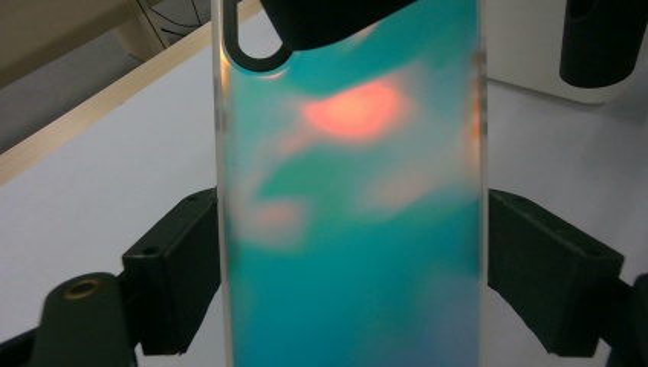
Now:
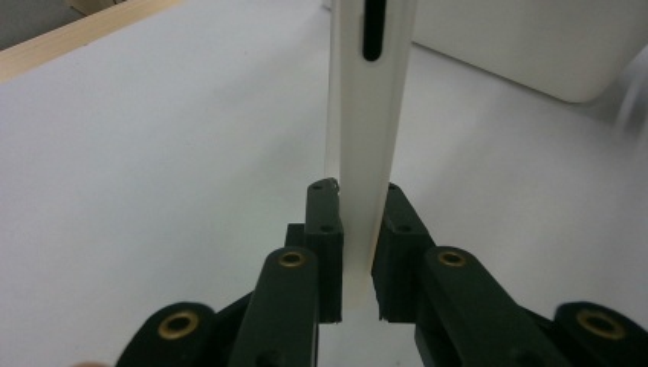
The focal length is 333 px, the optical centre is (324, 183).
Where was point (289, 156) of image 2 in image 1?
hidden
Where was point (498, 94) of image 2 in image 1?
[507, 103]
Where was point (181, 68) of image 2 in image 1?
[199, 113]
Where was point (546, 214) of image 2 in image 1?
hidden
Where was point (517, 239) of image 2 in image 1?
hidden
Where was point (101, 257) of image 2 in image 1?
hidden
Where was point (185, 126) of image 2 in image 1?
[201, 169]
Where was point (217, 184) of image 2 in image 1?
hidden
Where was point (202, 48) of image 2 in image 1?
hidden
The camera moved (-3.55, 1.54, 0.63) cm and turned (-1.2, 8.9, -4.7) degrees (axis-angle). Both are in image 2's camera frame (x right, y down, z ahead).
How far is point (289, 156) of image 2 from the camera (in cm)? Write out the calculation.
In image 1: hidden, so can't triangulate
Estimated depth ≈ 22.6 cm
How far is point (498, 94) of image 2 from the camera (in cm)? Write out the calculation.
In image 1: (507, 103)
Lens distortion: small
With the camera's turn undone = (507, 103) rotated by (1.2, -8.9, 4.7) degrees = (451, 114)
Disparity in x = 451 - 498 = -47 px
Pixels from centre = 451 - 324 = 127 px
Depth = (focal length * move right - pixels from centre * move ahead) / disparity = (333 * (-3.55) - 127 * 0.63) / (-47) = (-1182.15 - 80.01) / (-47) = -1262.16 / (-47) = 26.9 cm
